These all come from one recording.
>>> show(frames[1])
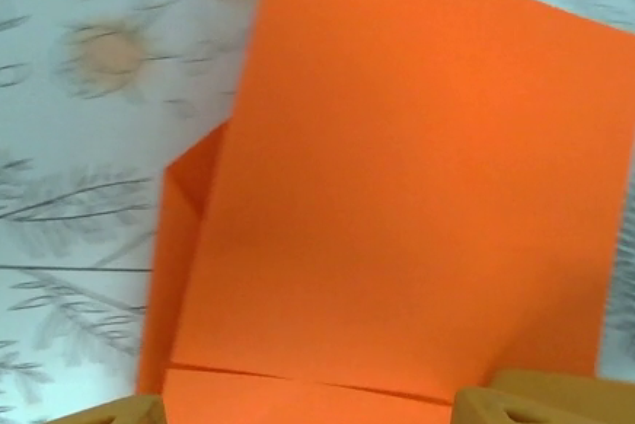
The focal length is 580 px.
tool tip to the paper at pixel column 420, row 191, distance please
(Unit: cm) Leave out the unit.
5.9
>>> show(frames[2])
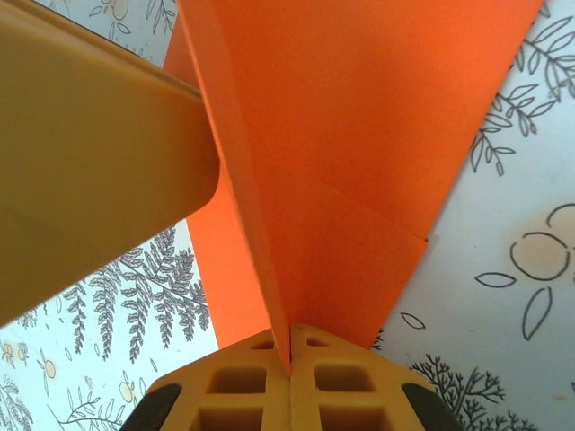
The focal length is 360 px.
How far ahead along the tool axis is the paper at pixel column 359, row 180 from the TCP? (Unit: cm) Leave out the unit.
1.2
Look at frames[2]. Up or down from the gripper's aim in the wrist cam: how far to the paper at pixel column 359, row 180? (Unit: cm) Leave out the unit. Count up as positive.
4.1
